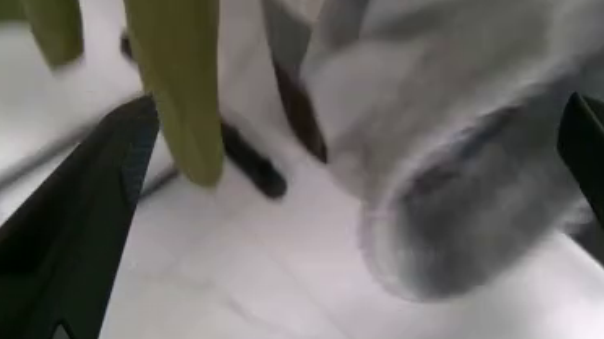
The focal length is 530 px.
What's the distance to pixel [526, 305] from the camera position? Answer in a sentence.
From the look of it, pixel [526, 305] is 841mm from the camera.

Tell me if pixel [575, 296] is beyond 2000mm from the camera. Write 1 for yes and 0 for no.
0

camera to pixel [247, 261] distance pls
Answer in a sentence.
The range from the camera to pixel [247, 261] is 809mm.

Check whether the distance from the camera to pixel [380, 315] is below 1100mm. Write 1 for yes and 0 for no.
1

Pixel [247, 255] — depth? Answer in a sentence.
The distance between the lens and pixel [247, 255] is 815mm.

